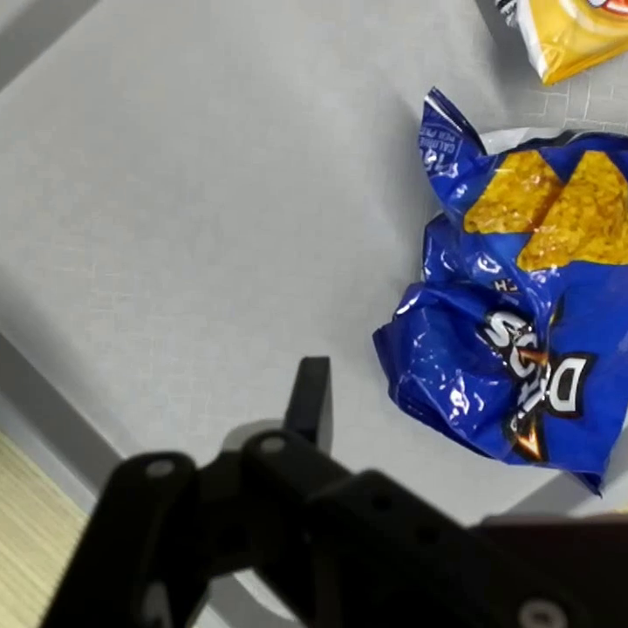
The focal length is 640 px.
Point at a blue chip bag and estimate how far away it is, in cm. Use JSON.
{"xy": [576, 228], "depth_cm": 19.6}
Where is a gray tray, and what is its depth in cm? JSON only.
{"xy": [139, 203], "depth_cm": 25.5}
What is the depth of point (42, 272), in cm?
26.0
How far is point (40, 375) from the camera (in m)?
0.27
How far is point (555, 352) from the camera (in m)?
0.22
